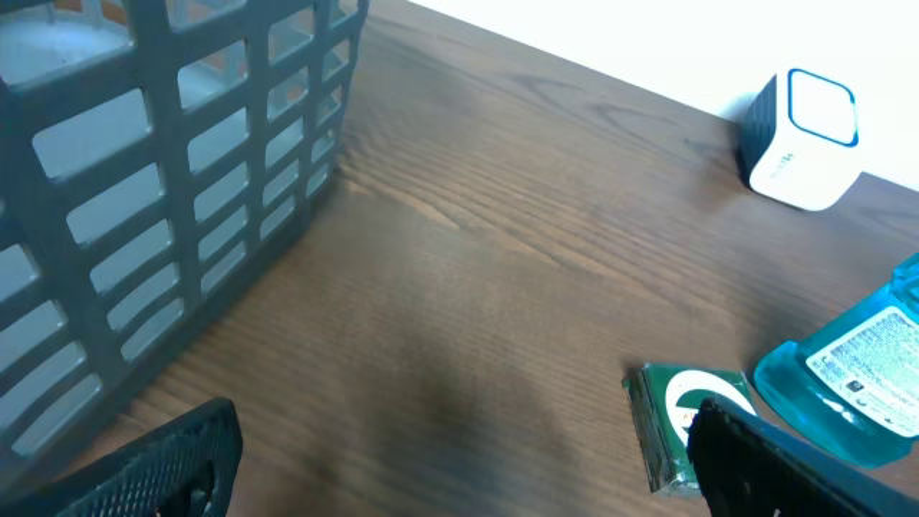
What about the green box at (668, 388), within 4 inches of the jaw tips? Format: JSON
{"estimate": false}

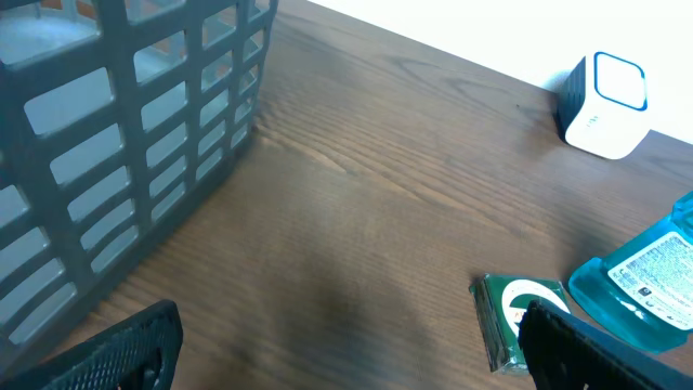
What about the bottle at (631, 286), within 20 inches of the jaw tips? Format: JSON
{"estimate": true}

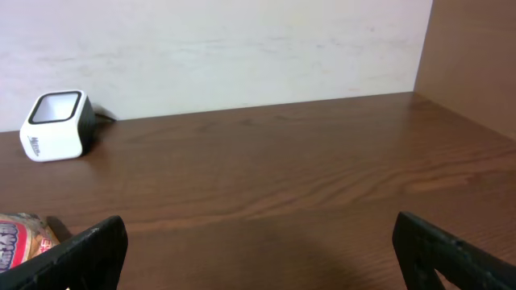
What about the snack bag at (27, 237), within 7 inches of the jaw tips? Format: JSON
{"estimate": false}

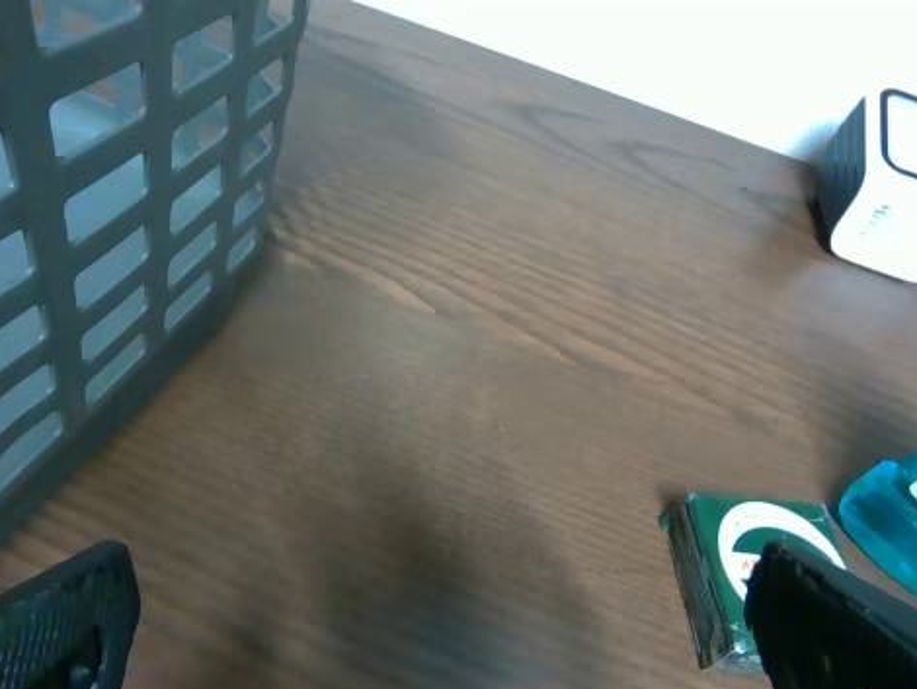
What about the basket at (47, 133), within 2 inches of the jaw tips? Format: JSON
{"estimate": false}

